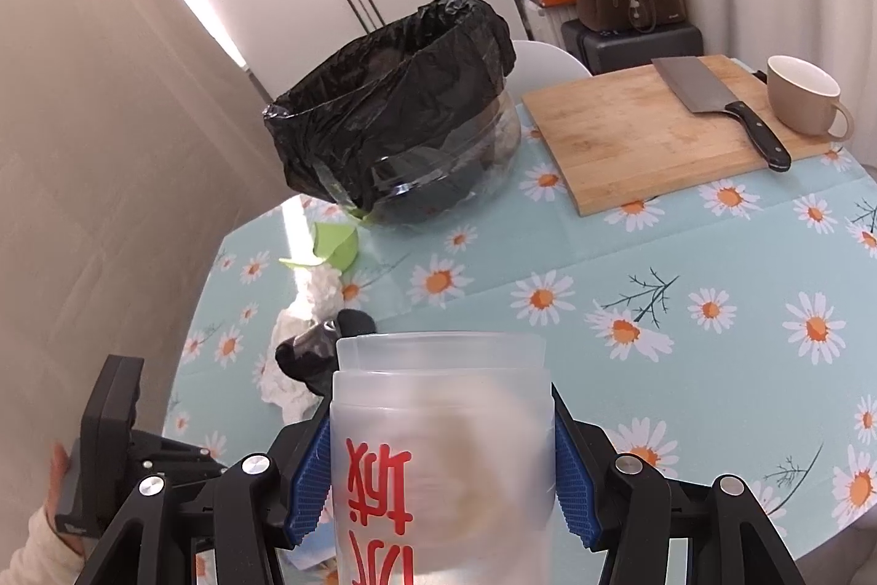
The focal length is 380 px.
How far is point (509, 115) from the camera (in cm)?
34.9
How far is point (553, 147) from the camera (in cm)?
38.2
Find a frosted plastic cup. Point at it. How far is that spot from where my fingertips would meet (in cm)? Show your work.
Where the fingertips would meet: pixel (439, 401), depth ≈ 12.9 cm
Frosted plastic cup: pixel (419, 349), depth ≈ 8.9 cm
Ahead = object depth − fingertip depth = 8.9 − 12.9 = -4.0 cm
Right of the fingertips ≈ -0.5 cm
Down from the fingertips ≈ -2.4 cm
Straight-line distance = √(ahead² + right² + down²) = √((-4.0)² + (-0.5)² + (-2.4)²) = 4.7 cm
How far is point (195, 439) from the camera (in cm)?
38.3
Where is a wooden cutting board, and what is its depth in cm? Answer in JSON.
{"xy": [623, 141], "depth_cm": 34.5}
